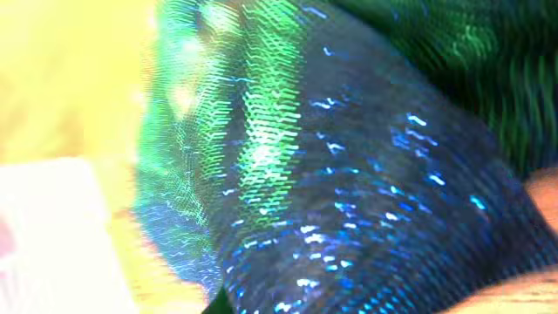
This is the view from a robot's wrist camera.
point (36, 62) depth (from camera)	28.3 cm
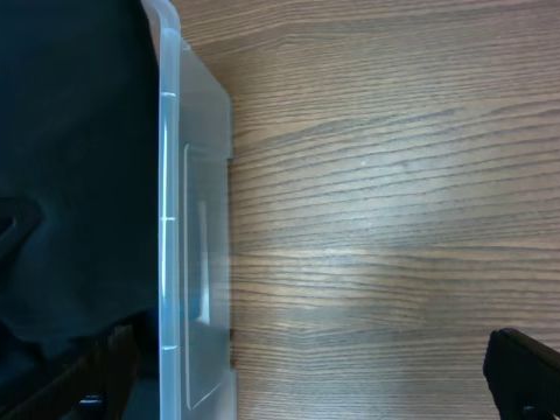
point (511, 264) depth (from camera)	30.5 cm
